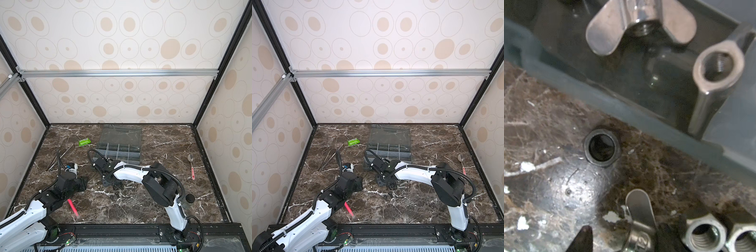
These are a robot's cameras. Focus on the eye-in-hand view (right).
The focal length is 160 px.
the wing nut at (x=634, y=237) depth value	0.09 m.
